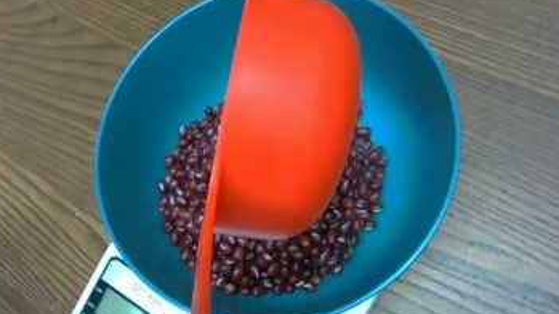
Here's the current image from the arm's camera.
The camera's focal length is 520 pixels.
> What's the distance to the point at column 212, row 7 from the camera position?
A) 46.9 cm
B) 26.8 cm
B
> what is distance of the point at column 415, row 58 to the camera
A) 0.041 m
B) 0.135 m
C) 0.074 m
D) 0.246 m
D
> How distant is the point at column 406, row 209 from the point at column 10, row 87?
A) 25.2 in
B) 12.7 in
B
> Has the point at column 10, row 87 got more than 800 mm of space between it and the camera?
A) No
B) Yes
A
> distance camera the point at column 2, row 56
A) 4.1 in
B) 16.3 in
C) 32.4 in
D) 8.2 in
B
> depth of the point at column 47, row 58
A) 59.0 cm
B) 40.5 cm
B
